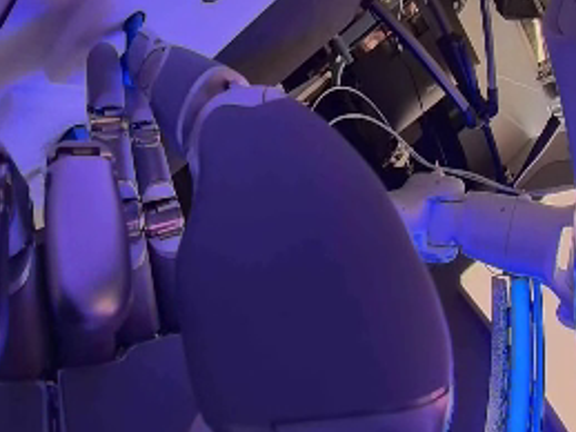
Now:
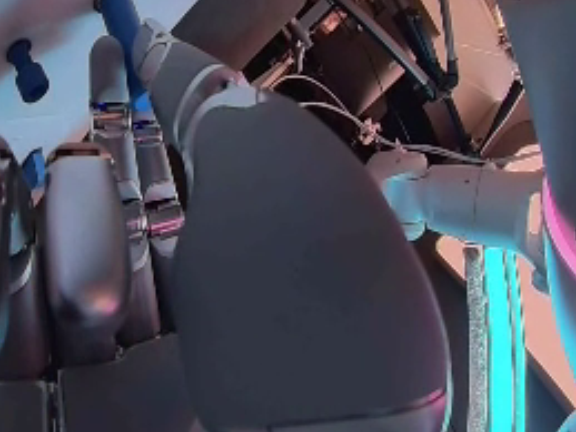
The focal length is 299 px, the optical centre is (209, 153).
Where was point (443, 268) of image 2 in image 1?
[466, 302]
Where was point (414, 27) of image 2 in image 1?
[458, 53]
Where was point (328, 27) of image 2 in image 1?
[368, 45]
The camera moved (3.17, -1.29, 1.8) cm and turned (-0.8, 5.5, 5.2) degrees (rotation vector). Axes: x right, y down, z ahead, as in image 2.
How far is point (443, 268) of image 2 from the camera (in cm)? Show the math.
Same point in image 1: (466, 302)
Lens distortion: too large to triangulate
Depth ≈ 181.7 cm
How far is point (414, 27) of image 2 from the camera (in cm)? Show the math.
Same point in image 1: (458, 53)
Lens distortion: too large to triangulate
Depth ≈ 54.4 cm
